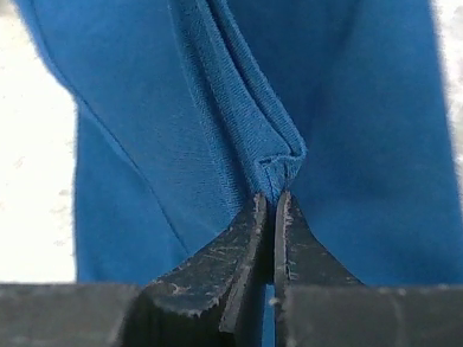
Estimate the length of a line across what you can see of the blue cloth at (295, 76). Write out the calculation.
Physical size ≈ 18.3 cm
Endpoints: (79, 104), (438, 59)
Size in the image = √((438 − 79)² + (104 − 59)²) = 362 px
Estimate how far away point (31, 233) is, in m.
0.282
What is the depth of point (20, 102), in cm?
29.8
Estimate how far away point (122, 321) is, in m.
0.033
